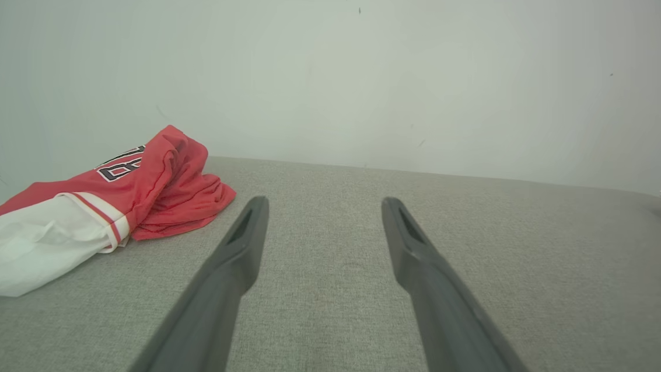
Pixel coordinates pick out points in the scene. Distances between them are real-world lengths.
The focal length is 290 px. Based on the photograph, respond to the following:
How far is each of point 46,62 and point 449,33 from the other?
0.825m

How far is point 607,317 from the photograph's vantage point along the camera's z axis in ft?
0.801

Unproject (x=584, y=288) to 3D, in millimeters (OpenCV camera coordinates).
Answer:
(248, 100, 271)

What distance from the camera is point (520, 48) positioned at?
0.583 metres

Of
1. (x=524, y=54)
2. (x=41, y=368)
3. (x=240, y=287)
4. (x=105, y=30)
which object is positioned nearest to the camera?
(x=240, y=287)

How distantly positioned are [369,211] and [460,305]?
27.8 cm

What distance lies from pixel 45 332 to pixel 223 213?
0.176 m

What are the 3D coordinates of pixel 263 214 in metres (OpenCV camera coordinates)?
(-0.023, 0.010, 0.098)

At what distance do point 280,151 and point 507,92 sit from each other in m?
0.511

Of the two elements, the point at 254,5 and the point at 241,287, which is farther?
the point at 254,5

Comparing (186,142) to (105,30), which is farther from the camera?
(105,30)

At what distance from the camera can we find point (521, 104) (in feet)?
2.075

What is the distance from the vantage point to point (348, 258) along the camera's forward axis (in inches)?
10.56

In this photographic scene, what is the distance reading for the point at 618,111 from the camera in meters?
0.650

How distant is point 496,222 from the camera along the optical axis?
1.165ft

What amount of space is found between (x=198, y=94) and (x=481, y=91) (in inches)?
23.74

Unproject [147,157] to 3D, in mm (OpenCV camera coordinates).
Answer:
(-178, -28, 261)

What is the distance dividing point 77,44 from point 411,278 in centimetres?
75.9

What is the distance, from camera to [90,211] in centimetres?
23.2

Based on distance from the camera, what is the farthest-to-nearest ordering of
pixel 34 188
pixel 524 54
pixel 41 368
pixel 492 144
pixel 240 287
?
pixel 492 144
pixel 524 54
pixel 34 188
pixel 41 368
pixel 240 287

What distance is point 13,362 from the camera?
0.510 feet

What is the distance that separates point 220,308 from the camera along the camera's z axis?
0.219 feet
